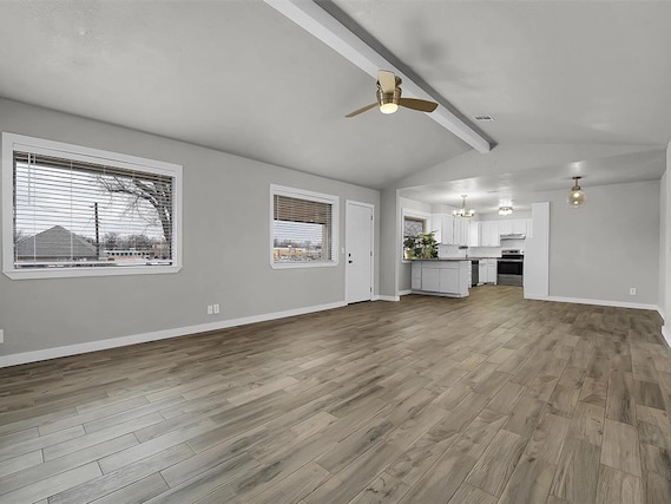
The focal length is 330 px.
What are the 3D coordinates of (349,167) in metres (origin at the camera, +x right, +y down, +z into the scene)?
(0.23, -1.48, 5.85)

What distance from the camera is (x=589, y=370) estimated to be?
326 centimetres

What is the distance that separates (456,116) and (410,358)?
314 centimetres

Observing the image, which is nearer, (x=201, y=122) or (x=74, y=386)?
(x=74, y=386)

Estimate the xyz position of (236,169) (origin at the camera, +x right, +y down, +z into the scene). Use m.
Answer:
(-1.44, -1.19, 4.78)

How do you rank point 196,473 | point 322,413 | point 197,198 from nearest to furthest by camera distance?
point 196,473, point 322,413, point 197,198

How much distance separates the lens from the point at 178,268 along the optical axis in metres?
4.15

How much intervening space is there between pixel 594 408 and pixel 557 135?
371 cm

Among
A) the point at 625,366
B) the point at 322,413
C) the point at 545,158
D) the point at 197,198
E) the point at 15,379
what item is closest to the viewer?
the point at 322,413

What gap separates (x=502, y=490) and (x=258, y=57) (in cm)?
351

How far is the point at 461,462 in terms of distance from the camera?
5.90ft

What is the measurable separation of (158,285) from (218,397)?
82.8 inches

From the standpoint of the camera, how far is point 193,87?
3.24 metres

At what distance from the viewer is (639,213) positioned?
6.65 meters

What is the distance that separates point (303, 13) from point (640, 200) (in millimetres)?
7408

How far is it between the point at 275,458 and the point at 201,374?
4.74ft

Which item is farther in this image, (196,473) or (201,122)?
(201,122)

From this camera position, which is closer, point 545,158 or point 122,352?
point 122,352

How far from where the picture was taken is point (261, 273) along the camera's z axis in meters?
5.14

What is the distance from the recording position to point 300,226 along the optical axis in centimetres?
592

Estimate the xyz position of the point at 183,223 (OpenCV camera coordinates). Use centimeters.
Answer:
(-196, -36, 419)

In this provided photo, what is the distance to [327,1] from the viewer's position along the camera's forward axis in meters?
2.47

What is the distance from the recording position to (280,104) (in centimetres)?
377
